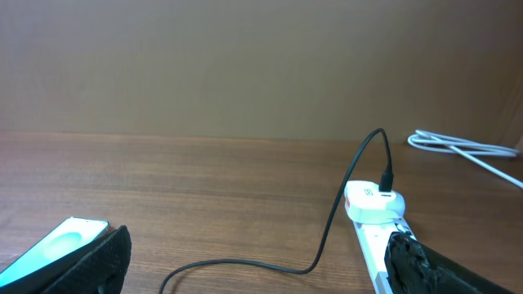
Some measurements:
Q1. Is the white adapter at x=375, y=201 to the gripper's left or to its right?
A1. Right, I think.

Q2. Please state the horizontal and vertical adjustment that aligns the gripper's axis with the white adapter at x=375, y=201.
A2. Shift 6 in right and 5 in down.

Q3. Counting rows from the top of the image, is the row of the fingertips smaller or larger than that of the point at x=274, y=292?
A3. The row number is smaller for the fingertips.

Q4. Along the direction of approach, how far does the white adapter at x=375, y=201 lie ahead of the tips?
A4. 8 in or so.

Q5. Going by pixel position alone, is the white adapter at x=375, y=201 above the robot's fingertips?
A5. Yes.

